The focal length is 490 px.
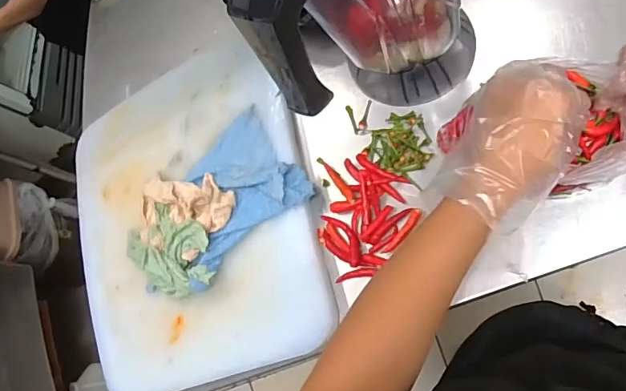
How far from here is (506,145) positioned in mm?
341

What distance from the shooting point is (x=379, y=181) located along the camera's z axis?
49.8 cm

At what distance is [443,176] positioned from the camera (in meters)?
0.361

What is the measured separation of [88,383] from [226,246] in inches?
53.88

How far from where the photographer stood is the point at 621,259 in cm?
111.4

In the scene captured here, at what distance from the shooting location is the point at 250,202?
53.4 cm

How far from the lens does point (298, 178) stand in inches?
20.56

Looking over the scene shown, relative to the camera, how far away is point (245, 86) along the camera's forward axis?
0.576m

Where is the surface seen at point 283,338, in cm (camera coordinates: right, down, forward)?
(-3.4, 14.4, 49.5)

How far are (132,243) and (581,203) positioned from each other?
502 mm

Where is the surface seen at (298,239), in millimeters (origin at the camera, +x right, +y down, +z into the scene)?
(-15, 45, 509)

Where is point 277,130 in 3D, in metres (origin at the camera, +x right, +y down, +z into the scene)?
(-0.042, -0.072, 0.545)

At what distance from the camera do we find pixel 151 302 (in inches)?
22.54

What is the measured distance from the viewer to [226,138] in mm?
574
